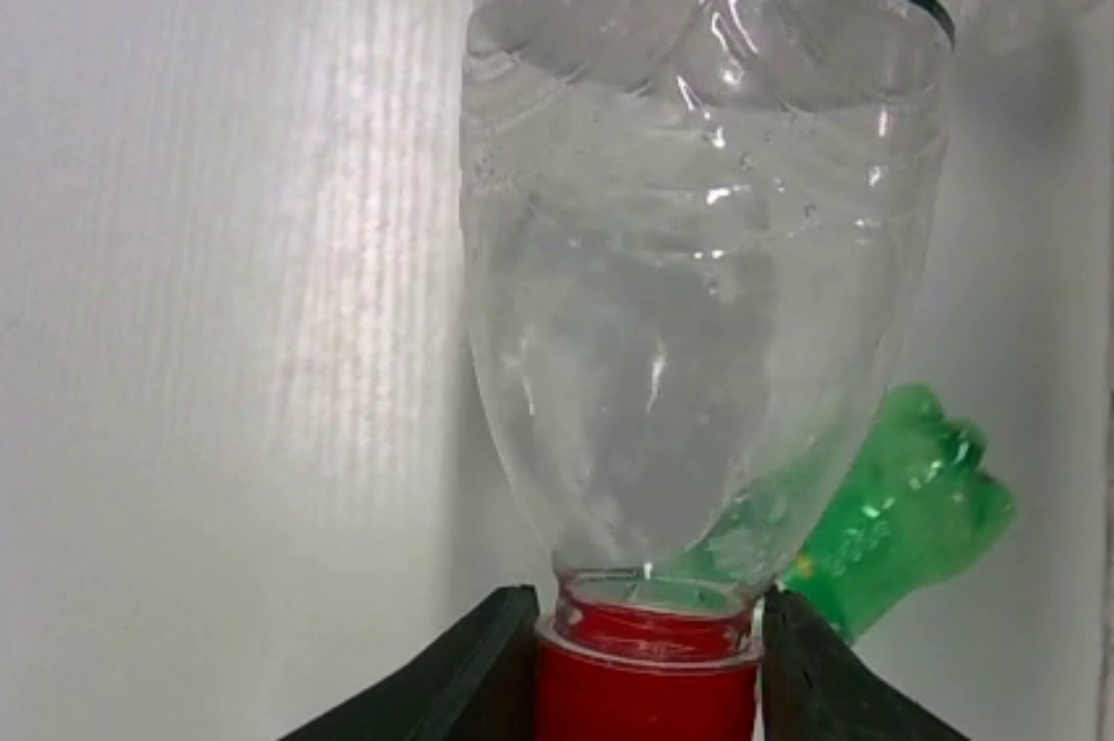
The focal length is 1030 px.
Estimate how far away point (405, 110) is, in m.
0.335
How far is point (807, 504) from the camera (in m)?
0.136
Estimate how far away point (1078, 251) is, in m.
0.404
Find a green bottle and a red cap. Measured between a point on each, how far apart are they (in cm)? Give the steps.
Green bottle: at (914, 515), depth: about 31.8 cm
Red cap: at (645, 690), depth: about 12.5 cm
Gap in the image plane: about 7.7 cm
Depth gap = 31.8 - 12.5 = 19.3 cm
Straight-line distance = sqrt(gap in the image plane^2 + depth gap^2) = sqrt(7.7^2 + 19.3^2) = 20.8 cm
